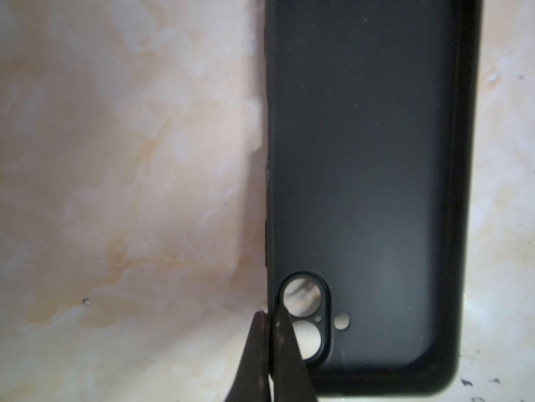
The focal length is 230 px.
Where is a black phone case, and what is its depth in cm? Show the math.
Position in the image: (369, 184)
Edges: (266, 199), (468, 212)
Apparent size = √((468 − 266)² + (212 − 199)²) = 202 px
Actual size ≈ 9.2 cm
Depth = focal length × actual size ÷ apparent size = 230 × 9.2 ÷ 202 = 10.5 cm
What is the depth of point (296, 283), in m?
0.105
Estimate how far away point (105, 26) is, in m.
0.082
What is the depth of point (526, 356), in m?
0.126
